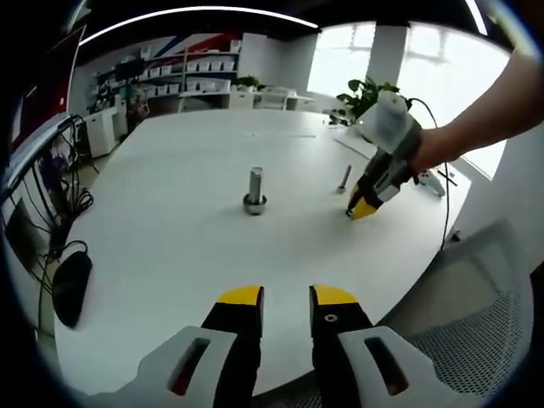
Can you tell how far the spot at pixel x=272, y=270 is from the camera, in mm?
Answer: 203 mm
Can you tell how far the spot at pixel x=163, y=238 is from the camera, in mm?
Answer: 217 mm
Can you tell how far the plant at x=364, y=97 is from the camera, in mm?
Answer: 785 mm
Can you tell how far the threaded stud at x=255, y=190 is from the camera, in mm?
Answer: 257 mm
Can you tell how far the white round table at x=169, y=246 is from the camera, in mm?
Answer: 208 mm
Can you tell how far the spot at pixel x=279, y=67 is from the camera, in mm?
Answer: 4167 mm
